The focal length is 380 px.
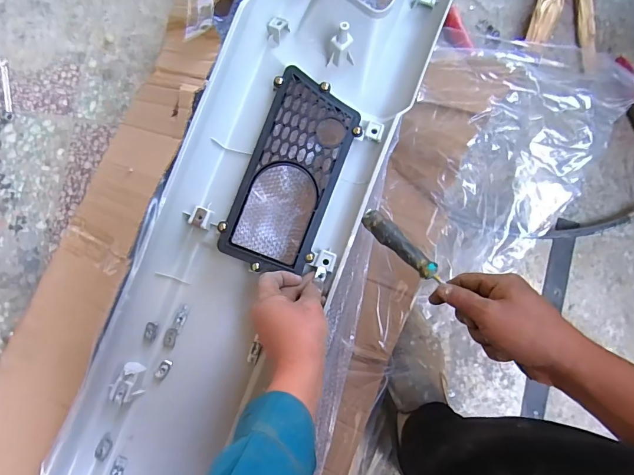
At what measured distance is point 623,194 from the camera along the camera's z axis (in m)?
0.680

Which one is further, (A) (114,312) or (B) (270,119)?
(B) (270,119)

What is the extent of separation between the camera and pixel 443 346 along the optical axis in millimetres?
612

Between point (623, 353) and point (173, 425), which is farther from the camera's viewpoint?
point (623, 353)

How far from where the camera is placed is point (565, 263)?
2.138 feet

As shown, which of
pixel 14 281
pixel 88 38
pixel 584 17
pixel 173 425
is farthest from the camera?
pixel 584 17

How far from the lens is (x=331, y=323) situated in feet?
1.802

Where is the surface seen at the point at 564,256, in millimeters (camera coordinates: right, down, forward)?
(406, 31, 653)

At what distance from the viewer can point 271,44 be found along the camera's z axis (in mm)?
554

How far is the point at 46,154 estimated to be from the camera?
60.2 cm

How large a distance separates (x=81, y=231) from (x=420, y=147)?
1.567 ft

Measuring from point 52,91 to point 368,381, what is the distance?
706mm

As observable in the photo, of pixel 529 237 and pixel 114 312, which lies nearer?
pixel 114 312

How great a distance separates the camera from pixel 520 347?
0.365 metres

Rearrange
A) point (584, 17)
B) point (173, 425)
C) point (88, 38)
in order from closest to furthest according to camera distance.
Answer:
point (173, 425) → point (88, 38) → point (584, 17)

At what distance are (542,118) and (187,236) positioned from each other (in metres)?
0.507

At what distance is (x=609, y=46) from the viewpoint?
724 millimetres

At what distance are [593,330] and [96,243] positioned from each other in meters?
0.759

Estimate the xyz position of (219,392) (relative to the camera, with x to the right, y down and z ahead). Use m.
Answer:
(-0.139, 0.219, 0.522)

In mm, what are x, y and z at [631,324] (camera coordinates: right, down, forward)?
(511, 142, 654)

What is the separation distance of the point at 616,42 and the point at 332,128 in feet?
1.870

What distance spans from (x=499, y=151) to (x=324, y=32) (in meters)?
0.298

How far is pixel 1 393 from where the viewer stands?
43.5cm
